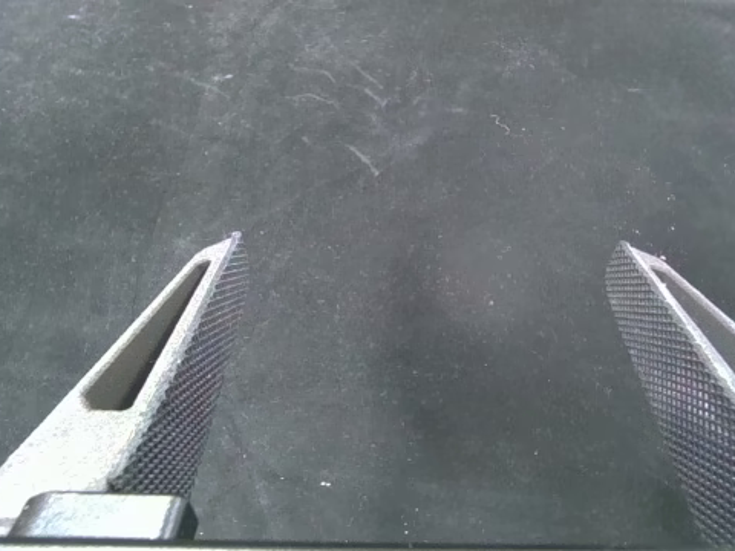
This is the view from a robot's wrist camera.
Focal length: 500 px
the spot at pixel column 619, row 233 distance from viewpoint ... 22.0 cm
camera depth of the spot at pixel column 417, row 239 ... 21.9 cm
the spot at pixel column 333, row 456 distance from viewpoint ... 18.5 cm
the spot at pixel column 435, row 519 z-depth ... 17.6 cm
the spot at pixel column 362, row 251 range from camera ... 21.7 cm
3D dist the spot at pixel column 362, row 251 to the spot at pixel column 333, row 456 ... 8.5 cm
